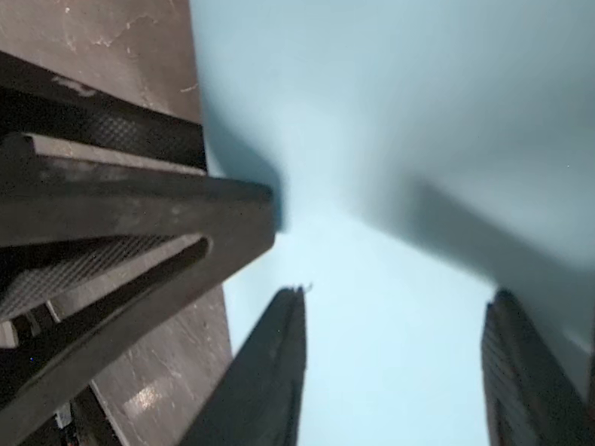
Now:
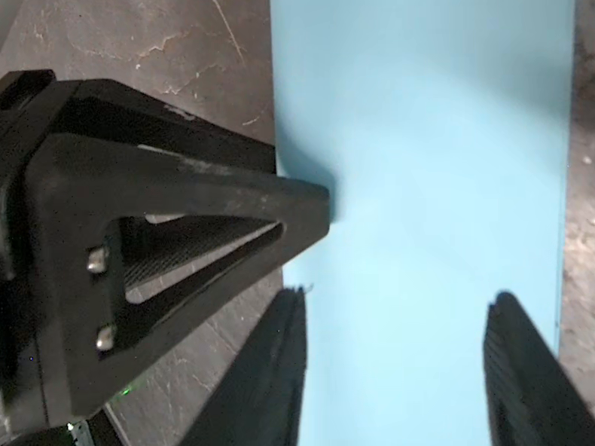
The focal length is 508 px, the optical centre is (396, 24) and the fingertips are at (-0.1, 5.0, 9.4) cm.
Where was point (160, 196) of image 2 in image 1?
[4, 219]
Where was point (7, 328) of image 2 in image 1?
out of view
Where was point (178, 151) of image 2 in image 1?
[74, 139]
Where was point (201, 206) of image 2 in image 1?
[78, 227]
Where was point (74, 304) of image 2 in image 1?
out of view
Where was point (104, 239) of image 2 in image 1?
out of view
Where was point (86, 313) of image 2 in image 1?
out of view
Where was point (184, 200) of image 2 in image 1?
[49, 221]
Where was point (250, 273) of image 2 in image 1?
[164, 305]
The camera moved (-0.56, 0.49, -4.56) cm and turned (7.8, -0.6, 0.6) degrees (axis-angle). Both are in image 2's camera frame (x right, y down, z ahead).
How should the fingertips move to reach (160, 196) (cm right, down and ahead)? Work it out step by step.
In image 1: (4, 219)
Lens distortion: small
With the camera's turn undone = (4, 219) rotated by (-7.8, 0.6, -0.6) degrees = (-10, 306)
Disparity in x = -10 - 160 = -170 px
Pixels from centre = -10 - 396 = -406 px
Depth = (focal length · move right - pixels from centre · move ahead) / disparity = (508 · (-0.56) - (-406) · (-4.56)) / (-170) = (-284.48 - 1851.36) / (-170) = -2135.84 / (-170) = 12.6 cm
Right of the camera ≈ -5.8 cm
Down from the camera ≈ 3.9 cm
Offset = (right, down, depth) - fingertips = (-5.8, 3.9, 12.6) - (-0.1, 5.0, 9.4) = (-5.7, -1.1, 3.2) cm
If I closed now, would that point be between the fingertips? no
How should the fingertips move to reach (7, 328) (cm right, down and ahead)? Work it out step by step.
In image 1: out of view, so can't triangulate
Depth by eye ≈ 11.7 cm
Right of the camera ≈ -9.0 cm
Down from the camera ≈ 6.6 cm
Offset = (right, down, depth) - fingertips = (-9.0, 6.6, 11.7) - (-0.1, 5.0, 9.4) = (-8.9, 1.6, 2.3) cm
If I closed now, would that point be between the fingertips? no
